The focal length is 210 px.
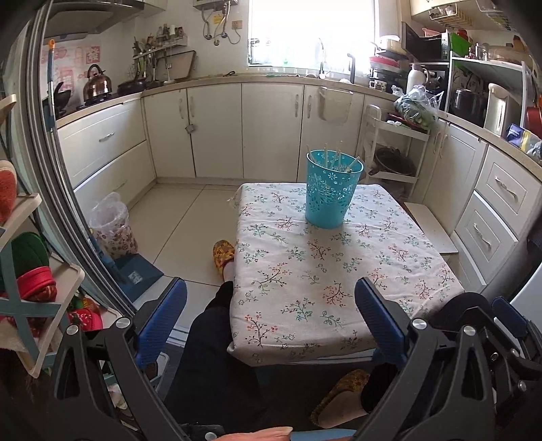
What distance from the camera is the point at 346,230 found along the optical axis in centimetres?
49.1

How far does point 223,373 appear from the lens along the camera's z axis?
245mm

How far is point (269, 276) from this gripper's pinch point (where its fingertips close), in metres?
0.254

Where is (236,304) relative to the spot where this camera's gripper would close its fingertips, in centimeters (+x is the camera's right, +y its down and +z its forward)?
(-5.4, 10.4, 19.2)

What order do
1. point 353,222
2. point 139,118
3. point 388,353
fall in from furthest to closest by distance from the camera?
point 139,118 > point 353,222 > point 388,353

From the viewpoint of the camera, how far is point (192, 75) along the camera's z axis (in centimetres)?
138.0

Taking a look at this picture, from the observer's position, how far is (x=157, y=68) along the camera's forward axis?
1.252 m

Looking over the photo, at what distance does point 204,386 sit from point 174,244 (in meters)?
0.910

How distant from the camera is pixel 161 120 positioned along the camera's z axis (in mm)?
1192

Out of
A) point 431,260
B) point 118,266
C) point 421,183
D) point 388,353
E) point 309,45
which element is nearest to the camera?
point 388,353

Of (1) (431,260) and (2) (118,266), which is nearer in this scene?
(1) (431,260)

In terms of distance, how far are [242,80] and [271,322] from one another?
4.036ft

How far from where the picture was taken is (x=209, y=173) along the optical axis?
1.436 meters

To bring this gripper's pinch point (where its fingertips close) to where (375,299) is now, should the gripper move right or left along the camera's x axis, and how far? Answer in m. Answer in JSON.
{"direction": "right", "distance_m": 0.051}

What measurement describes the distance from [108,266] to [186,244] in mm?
479

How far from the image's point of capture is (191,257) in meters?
0.962

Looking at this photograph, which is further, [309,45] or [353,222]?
[309,45]

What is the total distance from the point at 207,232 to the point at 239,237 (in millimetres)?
708

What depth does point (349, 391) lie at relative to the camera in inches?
16.09

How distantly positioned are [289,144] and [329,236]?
3.060 ft

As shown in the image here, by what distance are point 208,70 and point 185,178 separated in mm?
963

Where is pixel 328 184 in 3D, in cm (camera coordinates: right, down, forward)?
(12.2, -7.5, 41.6)

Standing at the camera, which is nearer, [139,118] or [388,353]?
[388,353]

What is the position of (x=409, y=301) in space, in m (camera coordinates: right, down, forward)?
(0.268, 0.155, 0.312)

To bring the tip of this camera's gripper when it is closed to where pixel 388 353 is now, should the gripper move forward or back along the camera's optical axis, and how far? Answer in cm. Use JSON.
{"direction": "back", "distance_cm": 6.6}

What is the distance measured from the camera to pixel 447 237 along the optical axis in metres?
0.708

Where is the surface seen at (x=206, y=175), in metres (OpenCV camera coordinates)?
(-0.460, -0.330, 1.448)
